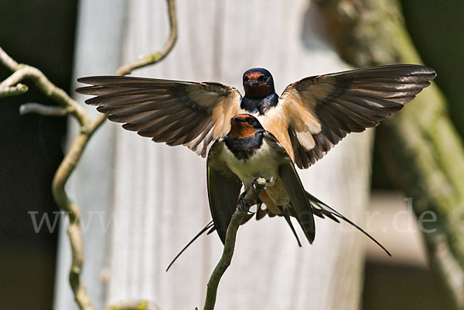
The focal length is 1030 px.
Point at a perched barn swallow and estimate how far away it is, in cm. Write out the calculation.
Pixel: (283, 114)
Edge pixels: (88, 101), (435, 77)
Size in the image = sqrt((435 - 88)^2 + (101 - 77)^2) = 348 px
Physical size: about 23.5 cm
Depth = focal length * physical size / size in the image = 1030 * 23.5 / 348 = 69.6 cm
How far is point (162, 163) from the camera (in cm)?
95.6
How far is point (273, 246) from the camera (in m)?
0.974
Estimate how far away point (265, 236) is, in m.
0.974
